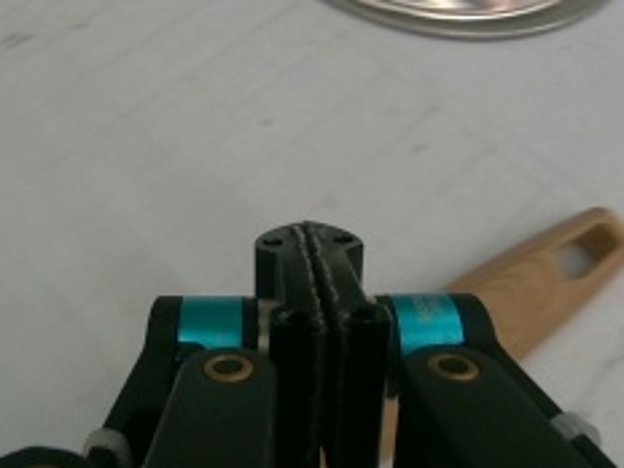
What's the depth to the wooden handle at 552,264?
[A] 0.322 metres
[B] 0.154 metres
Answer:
B
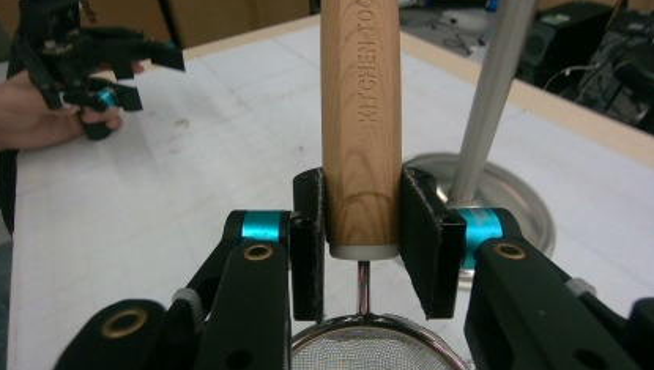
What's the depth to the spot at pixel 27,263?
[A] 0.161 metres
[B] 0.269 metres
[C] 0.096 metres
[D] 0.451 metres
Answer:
B
